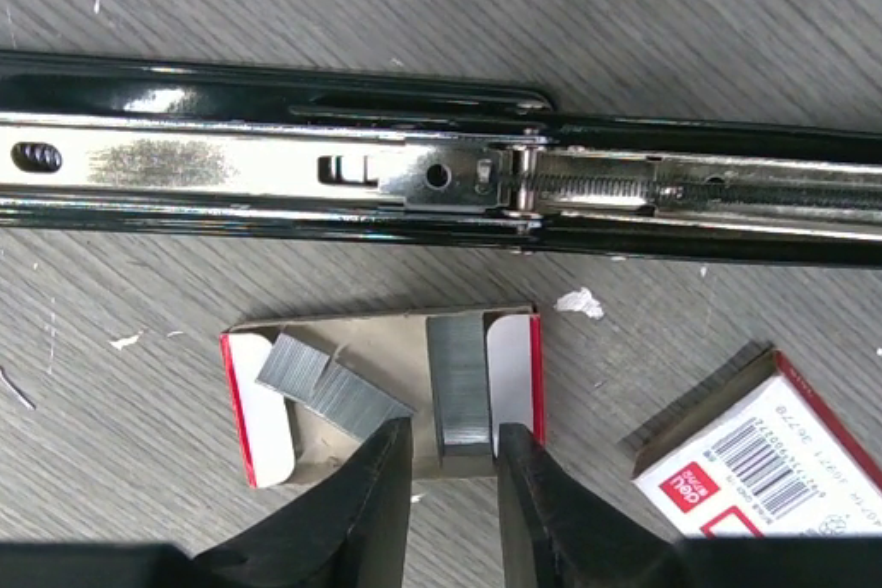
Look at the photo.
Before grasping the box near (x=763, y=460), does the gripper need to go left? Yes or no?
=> no
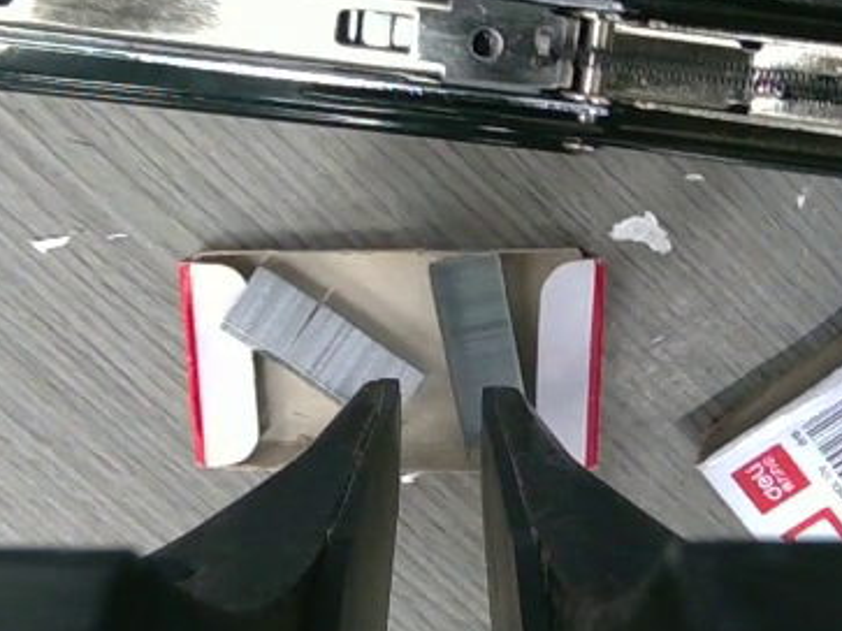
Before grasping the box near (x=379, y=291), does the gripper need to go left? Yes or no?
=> yes
